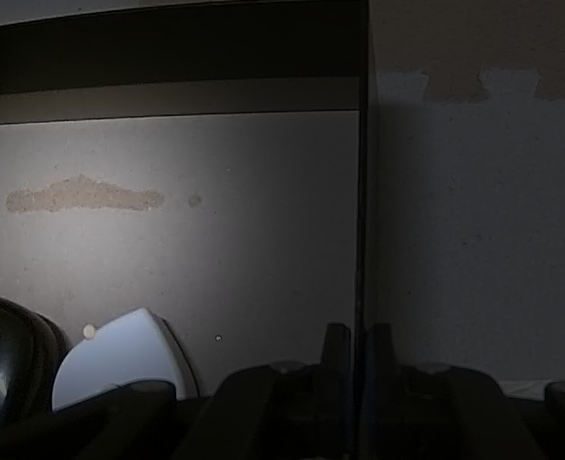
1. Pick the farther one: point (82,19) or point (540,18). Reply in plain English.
As for point (82,19) and point (540,18), the farther away is point (540,18).
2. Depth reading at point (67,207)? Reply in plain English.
In this image, the depth of point (67,207) is roughly 10.3 inches.
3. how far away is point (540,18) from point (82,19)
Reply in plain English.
A straight line from point (82,19) to point (540,18) would be 7.7 inches long.
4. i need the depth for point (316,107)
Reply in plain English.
The distance from the camera to point (316,107) is 9.8 inches.
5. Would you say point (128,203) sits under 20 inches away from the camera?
yes
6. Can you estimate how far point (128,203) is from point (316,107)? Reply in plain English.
The actual distance between point (316,107) and point (128,203) is close to 3.4 inches.
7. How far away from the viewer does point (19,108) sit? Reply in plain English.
Looking through the camera, point (19,108) is about 10.6 inches away.
